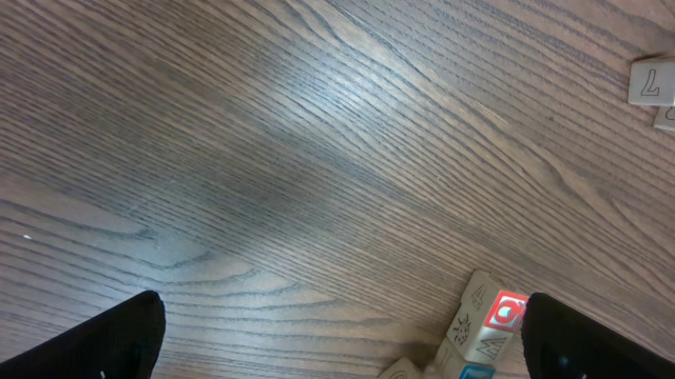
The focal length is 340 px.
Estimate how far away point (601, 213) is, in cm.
27.5
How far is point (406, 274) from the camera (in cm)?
25.1
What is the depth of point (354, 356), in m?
0.264
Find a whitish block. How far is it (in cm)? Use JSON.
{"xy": [652, 72], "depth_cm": 22.9}
